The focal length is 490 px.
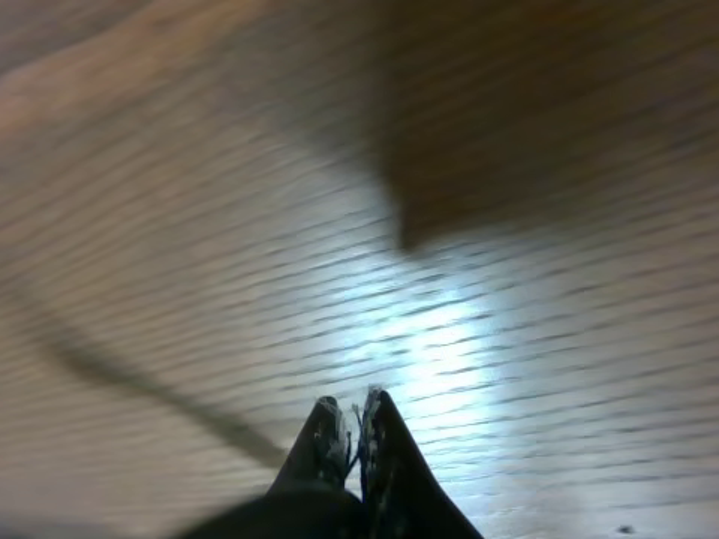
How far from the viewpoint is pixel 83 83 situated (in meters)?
0.124

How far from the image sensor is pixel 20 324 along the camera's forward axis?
0.164m

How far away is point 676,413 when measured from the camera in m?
0.126

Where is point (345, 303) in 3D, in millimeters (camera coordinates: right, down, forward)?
(-4, 9, 133)

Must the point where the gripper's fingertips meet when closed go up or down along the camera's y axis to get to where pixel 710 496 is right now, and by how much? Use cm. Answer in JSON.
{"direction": "down", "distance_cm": 2.6}

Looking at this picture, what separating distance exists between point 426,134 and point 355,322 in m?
0.054

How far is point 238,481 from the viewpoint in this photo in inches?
6.71

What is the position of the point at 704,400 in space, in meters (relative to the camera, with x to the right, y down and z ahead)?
(0.085, 0.032, 0.123)

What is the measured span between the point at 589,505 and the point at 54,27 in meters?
0.195

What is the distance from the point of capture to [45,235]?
146mm

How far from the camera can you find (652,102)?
100mm

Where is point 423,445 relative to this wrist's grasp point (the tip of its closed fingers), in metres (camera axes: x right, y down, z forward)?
(0.023, 0.018, 0.052)

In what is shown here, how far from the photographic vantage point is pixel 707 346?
0.117 meters

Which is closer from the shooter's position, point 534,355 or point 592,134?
point 592,134

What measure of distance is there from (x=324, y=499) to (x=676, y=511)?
12.4 cm

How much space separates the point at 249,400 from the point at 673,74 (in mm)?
139

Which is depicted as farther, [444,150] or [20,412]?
[20,412]

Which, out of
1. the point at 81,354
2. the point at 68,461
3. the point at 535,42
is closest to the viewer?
the point at 535,42

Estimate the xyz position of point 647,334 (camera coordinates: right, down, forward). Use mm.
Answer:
(69, 16, 119)

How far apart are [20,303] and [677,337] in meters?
0.196

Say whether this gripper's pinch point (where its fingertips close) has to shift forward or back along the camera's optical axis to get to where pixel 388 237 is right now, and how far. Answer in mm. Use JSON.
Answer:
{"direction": "forward", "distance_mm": 28}

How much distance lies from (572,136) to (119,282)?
13.1 centimetres

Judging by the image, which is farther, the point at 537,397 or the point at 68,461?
the point at 68,461

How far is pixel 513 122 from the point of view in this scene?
107mm

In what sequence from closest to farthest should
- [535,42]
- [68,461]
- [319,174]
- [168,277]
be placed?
[535,42] < [319,174] < [168,277] < [68,461]

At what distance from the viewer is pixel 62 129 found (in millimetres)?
130

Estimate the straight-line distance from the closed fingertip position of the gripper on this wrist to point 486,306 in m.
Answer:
0.053
